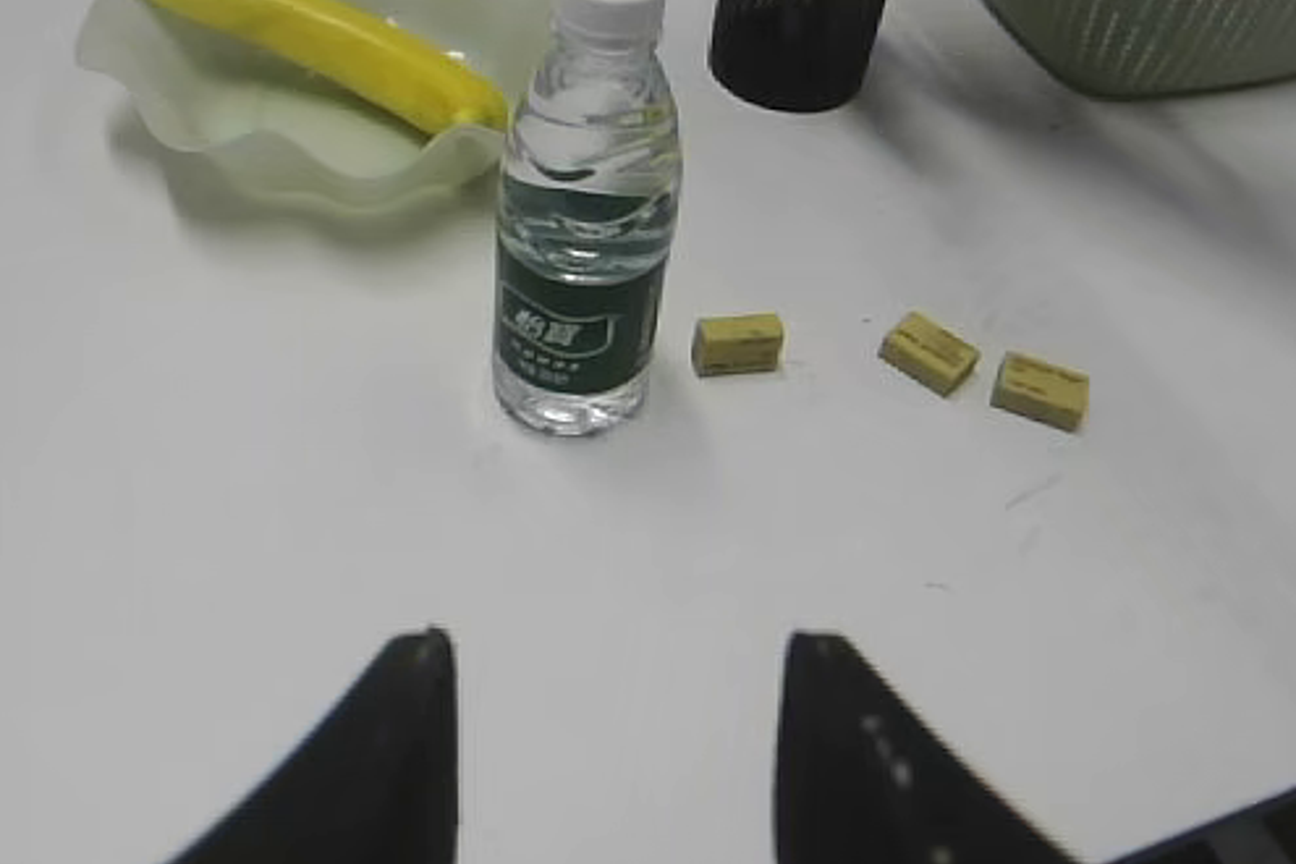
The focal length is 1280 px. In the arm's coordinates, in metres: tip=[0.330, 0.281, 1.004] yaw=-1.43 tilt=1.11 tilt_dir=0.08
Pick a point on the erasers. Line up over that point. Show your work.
Erasers: at (928, 349)
Where the gripper would land: below the image
Error right in the image ≈ 0.153 m
Error up in the image ≈ 0.288 m
Image right, in the arm's axes = (cos(yaw), sin(yaw)) = (cos(-1.43), sin(-1.43)) = (0.140, -0.990)
Image up, in the arm's axes = (-sin(yaw), cos(yaw)) = (0.990, 0.140)
Move = error right * image right + error up * image up = 0.153 * (0.140, -0.990) + 0.288 * (0.990, 0.140) = (0.307, -0.111) m
New position = tip + move = (0.330, 0.281) + (0.307, -0.111) = (0.637, 0.170) m
Distance to move = sqrt(0.307^2 + (-0.111)^2) = 0.326 m
Lined up before the move (within 0.02 m)? 0.326 >= 0.02, so no
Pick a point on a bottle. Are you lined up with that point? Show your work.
Bottle: at (587, 218)
Where the gripper would land: below the image
Error right in the image ≈ 0.013 m
Error up in the image ≈ 0.247 m
Image right, in the arm's axes = (cos(yaw), sin(yaw)) = (cos(-1.43), sin(-1.43)) = (0.140, -0.990)
Image up, in the arm's axes = (-sin(yaw), cos(yaw)) = (0.990, 0.140)
Move = error right * image right + error up * image up = 0.013 * (0.140, -0.990) + 0.247 * (0.990, 0.140) = (0.246, 0.022) m
New position = tip + move = (0.330, 0.281) + (0.246, 0.022) = (0.576, 0.303) m
Distance to move = sqrt(0.246^2 + 0.022^2) = 0.247 m
Lined up (within 0.02 m)? 0.247 >= 0.02, so no
